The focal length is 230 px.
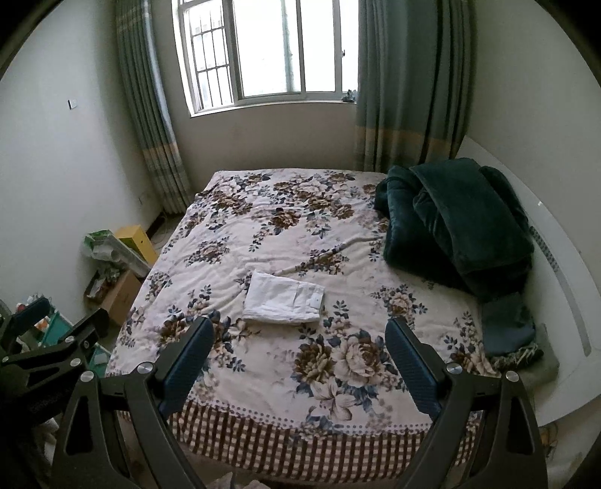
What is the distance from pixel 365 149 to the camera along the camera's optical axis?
1.568 m

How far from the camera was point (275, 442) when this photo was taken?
527mm

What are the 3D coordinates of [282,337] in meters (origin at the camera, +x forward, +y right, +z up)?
(0.796, -0.059, -0.294)

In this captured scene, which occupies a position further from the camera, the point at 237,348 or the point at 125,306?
the point at 125,306

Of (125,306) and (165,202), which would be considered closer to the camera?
(125,306)

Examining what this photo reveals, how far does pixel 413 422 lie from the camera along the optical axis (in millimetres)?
538

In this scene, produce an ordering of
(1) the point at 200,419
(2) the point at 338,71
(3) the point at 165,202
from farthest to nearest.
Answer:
(3) the point at 165,202 > (2) the point at 338,71 > (1) the point at 200,419

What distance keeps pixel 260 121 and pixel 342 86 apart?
2.345 ft

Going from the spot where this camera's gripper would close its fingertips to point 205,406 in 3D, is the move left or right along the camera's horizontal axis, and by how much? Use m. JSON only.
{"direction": "left", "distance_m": 0.312}

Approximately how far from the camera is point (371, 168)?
1667 mm

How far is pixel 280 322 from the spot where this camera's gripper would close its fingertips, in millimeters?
705

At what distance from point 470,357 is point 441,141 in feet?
5.014

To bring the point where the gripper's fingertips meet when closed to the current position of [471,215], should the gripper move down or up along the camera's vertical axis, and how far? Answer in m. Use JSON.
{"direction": "up", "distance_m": 0.206}

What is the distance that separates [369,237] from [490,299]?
67.7cm

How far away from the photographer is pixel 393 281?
94.2 cm

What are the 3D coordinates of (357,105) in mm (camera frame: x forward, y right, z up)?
(1348, 417, 1056)

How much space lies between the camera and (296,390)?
0.657 m

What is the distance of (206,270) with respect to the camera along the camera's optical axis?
1.035 meters

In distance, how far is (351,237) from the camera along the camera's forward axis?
1.129 meters

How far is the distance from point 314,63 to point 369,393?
80.10 inches

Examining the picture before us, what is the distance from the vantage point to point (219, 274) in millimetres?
1016

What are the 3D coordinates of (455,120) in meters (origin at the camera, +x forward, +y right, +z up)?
(1.234, 1.193, 1.026)

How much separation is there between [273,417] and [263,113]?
6.149ft

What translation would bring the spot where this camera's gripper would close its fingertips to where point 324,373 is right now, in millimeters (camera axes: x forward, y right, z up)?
(564, 85, -353)

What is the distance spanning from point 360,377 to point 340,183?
3.915ft

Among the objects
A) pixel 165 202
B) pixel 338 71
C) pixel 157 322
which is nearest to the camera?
pixel 157 322

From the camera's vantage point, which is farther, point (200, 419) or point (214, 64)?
point (214, 64)
